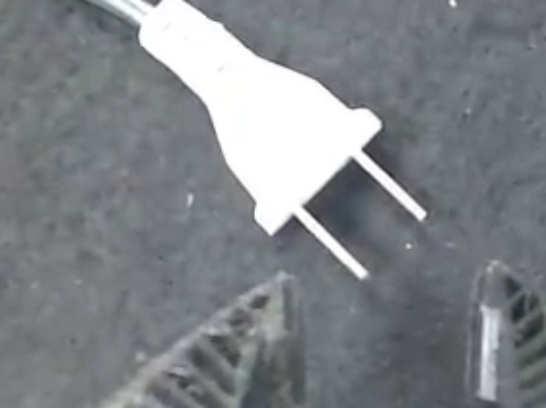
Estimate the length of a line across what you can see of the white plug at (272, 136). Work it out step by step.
Actual size ~ 2.0 cm
Opposite edges: (244, 185), (307, 78)
Apparent size = sqrt((307 - 244)**2 + (185 - 78)**2) = 124 px
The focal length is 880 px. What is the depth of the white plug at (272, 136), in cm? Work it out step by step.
Distance from the camera = focal length * actual size / apparent size = 880 * 2.0 / 124 = 14.2 cm
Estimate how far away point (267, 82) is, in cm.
13.8
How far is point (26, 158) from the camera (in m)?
0.146
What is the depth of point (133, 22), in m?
0.146
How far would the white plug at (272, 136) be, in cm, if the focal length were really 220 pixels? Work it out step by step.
Distance from the camera = focal length * actual size / apparent size = 220 * 2.0 / 124 = 3.5 cm
